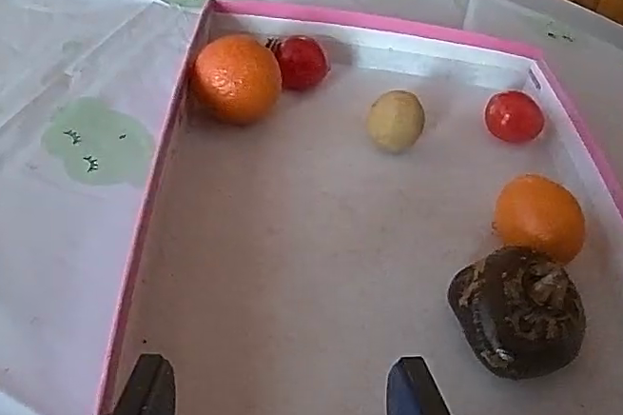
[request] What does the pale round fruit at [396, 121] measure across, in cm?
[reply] 2.8 centimetres.
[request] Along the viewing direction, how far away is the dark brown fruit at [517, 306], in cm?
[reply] 17.4 centimetres.
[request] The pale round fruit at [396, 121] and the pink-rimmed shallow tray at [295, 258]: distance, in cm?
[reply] 8.0 centimetres.
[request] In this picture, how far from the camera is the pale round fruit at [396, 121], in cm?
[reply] 24.4 centimetres.
